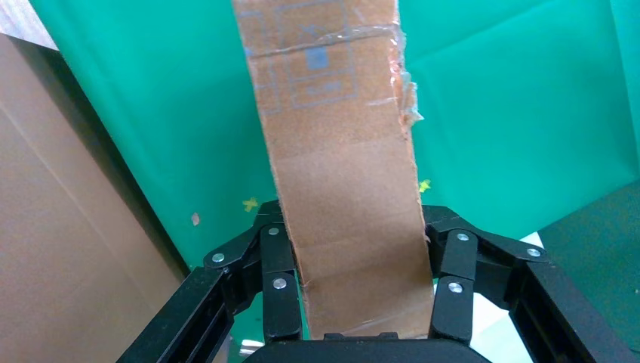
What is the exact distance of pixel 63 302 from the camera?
0.713 ft

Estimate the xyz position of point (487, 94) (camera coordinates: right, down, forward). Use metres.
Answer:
(0.193, -0.105, 0.379)

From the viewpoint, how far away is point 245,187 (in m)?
0.351

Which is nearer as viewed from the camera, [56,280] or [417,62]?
[56,280]

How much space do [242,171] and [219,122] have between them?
5.5cm

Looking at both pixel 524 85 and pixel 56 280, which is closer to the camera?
pixel 56 280

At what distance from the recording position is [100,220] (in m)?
0.285

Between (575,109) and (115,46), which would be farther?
(575,109)

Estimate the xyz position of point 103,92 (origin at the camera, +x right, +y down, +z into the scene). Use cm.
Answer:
(-19.8, -8.5, 29.8)

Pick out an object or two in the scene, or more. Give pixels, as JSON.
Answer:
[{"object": "box", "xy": [340, 151]}]

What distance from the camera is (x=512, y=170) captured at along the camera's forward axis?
410 millimetres

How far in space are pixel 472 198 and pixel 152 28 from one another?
0.393 metres

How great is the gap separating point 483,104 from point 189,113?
1.063 feet

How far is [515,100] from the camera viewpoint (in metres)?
0.388

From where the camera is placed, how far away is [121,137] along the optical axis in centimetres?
31.1

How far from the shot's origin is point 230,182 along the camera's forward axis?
345 mm

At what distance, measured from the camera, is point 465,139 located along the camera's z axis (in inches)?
15.29

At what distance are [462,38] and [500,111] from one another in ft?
0.324
